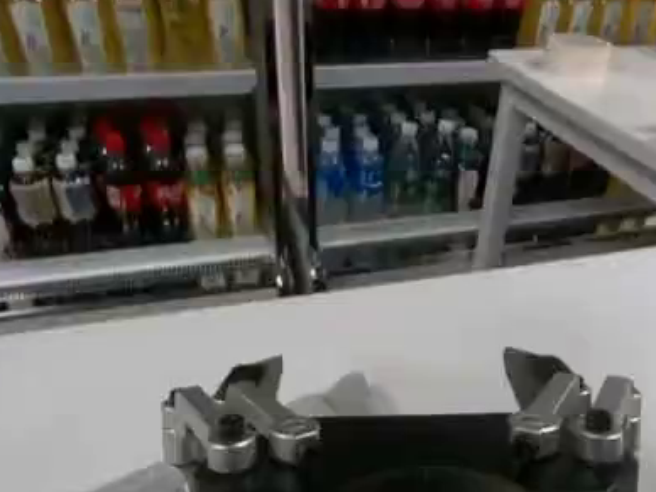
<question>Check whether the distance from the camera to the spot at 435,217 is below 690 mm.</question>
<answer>no</answer>
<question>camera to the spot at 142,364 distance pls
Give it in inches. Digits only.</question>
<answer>12</answer>
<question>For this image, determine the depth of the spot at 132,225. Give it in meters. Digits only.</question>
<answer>1.10</answer>
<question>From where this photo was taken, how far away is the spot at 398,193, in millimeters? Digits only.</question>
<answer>1177</answer>
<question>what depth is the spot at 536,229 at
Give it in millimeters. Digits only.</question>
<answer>1206</answer>
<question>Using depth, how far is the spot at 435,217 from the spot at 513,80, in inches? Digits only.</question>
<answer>16</answer>
